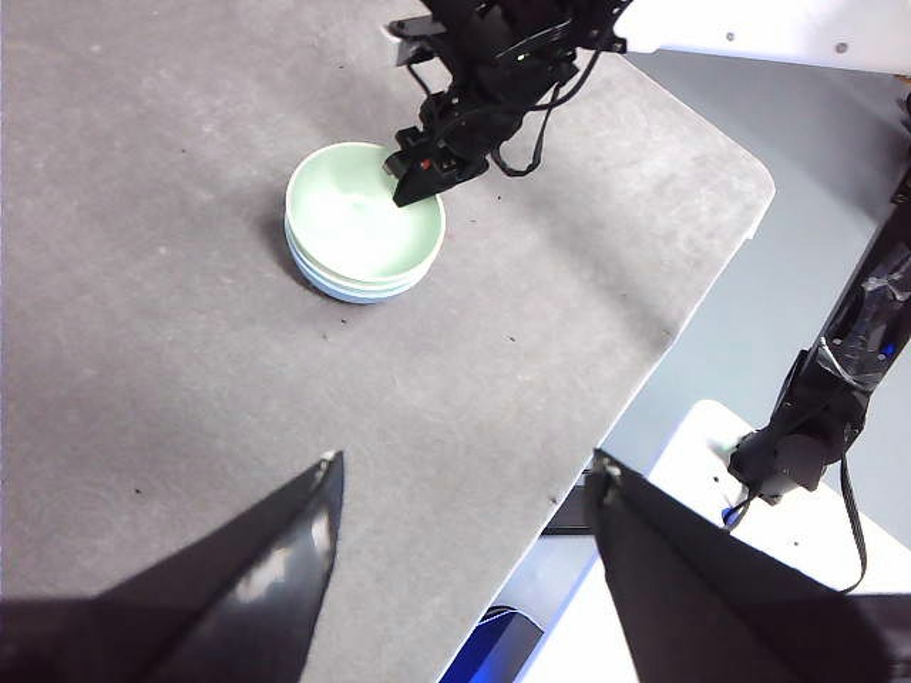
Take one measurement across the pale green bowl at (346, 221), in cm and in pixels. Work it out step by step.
True size ~ 14.2 cm
Edge pixels: (302, 162), (423, 274)
Size in the image = sqrt((423 - 302)**2 + (274 - 162)**2) = 165 px
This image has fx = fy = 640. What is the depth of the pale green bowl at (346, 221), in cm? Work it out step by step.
Distance from the camera = focal length * true size / size in the image = 640 * 14.2 / 165 = 55.1 cm
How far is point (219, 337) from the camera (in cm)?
55.5
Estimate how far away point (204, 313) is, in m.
0.564
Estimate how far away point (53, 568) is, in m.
0.434
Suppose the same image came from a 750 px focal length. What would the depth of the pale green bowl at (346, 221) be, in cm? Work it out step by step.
Distance from the camera = focal length * true size / size in the image = 750 * 14.2 / 165 = 64.5 cm
